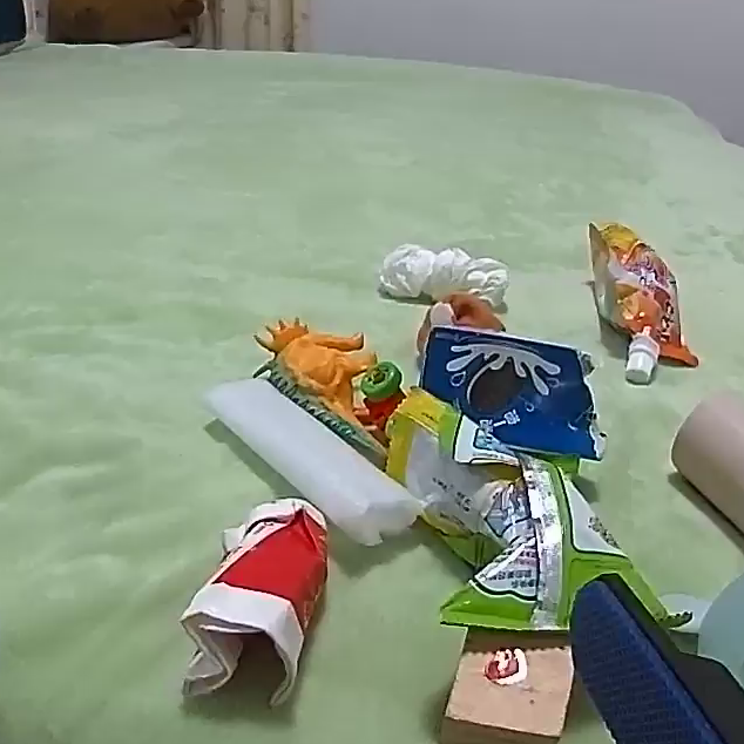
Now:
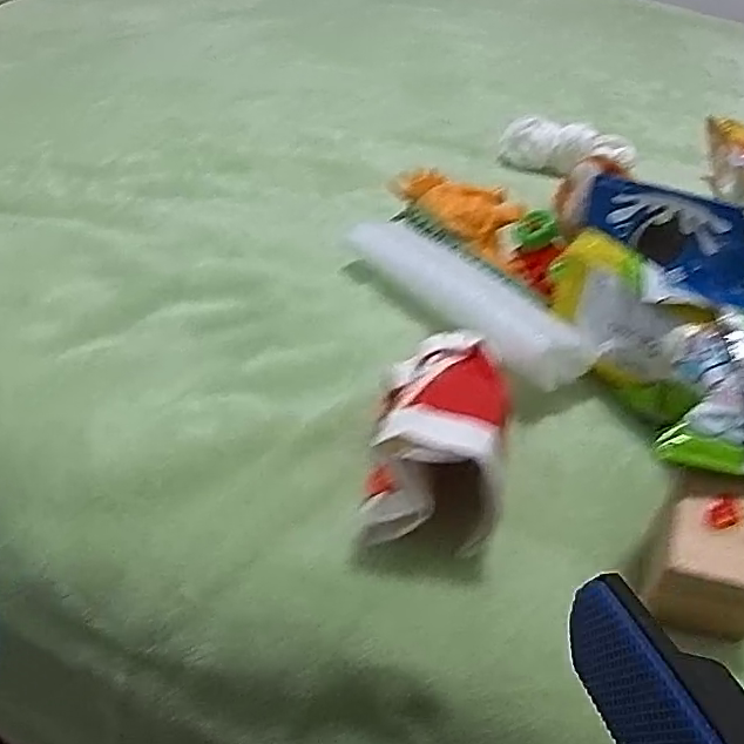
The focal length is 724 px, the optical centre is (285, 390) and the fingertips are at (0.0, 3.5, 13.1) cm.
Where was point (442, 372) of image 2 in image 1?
[256, 545]
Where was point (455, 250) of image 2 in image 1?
[306, 406]
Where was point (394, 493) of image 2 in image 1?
[207, 655]
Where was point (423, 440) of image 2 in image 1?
[217, 617]
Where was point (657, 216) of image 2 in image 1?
[492, 363]
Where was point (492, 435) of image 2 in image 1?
[290, 604]
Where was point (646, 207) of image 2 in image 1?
[480, 355]
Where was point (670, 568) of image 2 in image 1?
[450, 717]
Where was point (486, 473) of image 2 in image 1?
[278, 641]
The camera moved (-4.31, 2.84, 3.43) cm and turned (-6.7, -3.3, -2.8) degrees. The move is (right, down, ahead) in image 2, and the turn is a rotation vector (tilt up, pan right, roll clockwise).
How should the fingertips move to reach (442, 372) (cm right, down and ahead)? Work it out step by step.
Match in image 1: (256, 545)
Lens distortion: small
Without the rotation = (256, 545) rotated by (6.7, 3.3, 2.8) degrees = (293, 458)
Parallax in x = 293 − 442 = -149 px
Pixels from centre = 293 − 285 = 8 px
Depth = (focal length × move right − pixels from centre × move ahead) ÷ parallax = (724 × (-4.31) − 8 × 3.43) ÷ (-149) = (-3120.44 − 27.44) ÷ (-149) = -3147.88 ÷ (-149) = 21.1 cm
Right of the camera = (x − centre x) × depth ÷ focal length = (442 − 285) × 21.1 ÷ 724 = 4.6 cm
Down from the camera = (y − centre y) × depth ÷ focal length = (372 − 390) × 21.1 ÷ 724 = -0.5 cm
From the fingertips = (right, down, depth) − fingertips = (4.6, -0.5, 21.1) − (0.0, 3.5, 13.1) = (4.6, -4.0, 8.0) cm
Between the fingers? no
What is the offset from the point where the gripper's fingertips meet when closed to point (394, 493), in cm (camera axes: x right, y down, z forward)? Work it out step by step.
Match in image 1: (207, 655)
Lens distortion: small
Without the rotation = (207, 655) rotated by (6.7, 3.3, 2.8) degrees = (241, 559)
Parallax in x = 241 − 394 = -153 px
Pixels from centre = 241 − 285 = -44 px
Depth = (focal length × move right − pixels from centre × move ahead) ÷ parallax = (724 × (-4.31) − (-44) × 3.43) ÷ (-153) = (-3120.44 − (-150.92)) ÷ (-153) = -2969.52 ÷ (-153) = 19.4 cm
Right of the camera = (x − centre x) × depth ÷ focal length = (394 − 285) × 19.4 ÷ 724 = 2.9 cm
Down from the camera = (y − centre y) × depth ÷ focal length = (493 − 390) × 19.4 ÷ 724 = 2.8 cm
From the fingertips = (right, down, depth) − fingertips = (2.9, 2.8, 19.4) − (0.0, 3.5, 13.1) = (2.9, -0.7, 6.3) cm
Between the fingers? no
